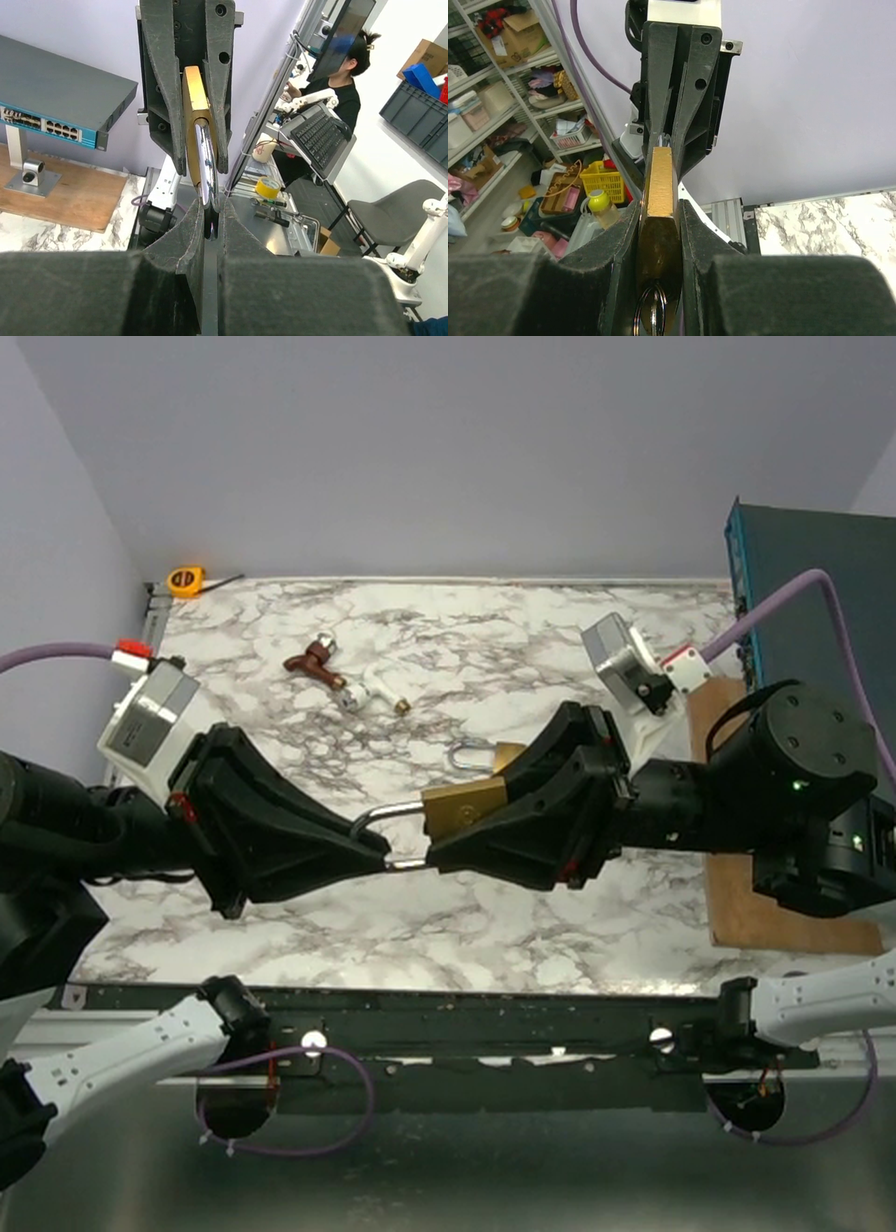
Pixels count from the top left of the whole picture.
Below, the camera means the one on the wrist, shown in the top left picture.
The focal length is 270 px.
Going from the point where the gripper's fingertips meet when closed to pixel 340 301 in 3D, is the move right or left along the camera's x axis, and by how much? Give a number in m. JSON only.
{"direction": "right", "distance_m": 0.020}

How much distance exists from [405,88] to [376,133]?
453 millimetres

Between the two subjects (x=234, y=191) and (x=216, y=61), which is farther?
(x=234, y=191)

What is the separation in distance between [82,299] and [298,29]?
0.80 metres

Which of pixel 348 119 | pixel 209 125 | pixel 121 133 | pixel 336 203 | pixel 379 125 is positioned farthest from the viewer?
pixel 336 203

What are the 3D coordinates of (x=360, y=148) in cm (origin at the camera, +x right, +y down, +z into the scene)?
(136.0, -22.8, 274.7)

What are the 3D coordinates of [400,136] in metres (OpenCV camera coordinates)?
(1.497, -0.302, 2.324)

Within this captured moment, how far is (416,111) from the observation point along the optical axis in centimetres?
218.9

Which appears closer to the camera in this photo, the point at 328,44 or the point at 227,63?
the point at 227,63

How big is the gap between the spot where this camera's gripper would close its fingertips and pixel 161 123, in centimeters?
9.3

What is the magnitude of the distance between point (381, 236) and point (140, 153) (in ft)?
5.71

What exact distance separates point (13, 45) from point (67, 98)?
0.26m

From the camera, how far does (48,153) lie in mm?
871

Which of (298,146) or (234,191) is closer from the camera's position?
(298,146)

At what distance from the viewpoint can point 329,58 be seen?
650 millimetres

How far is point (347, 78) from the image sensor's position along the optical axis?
1.53m

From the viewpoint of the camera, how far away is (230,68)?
0.626 ft

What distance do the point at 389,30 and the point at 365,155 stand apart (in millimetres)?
1248

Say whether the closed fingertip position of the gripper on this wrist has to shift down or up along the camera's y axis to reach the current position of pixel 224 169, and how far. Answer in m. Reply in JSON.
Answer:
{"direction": "up", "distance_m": 0.020}

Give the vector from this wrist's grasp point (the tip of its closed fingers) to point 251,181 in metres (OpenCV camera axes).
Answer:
(0.113, 0.021, 0.990)

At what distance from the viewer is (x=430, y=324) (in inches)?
34.78

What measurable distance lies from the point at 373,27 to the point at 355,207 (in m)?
2.07

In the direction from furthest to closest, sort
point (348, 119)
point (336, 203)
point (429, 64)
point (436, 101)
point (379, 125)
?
point (336, 203)
point (379, 125)
point (429, 64)
point (436, 101)
point (348, 119)

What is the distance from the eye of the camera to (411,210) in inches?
78.45

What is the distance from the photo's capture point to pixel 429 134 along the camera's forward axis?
204.2 cm

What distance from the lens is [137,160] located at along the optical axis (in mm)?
943

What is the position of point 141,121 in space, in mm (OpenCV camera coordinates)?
(-70, -41, 227)
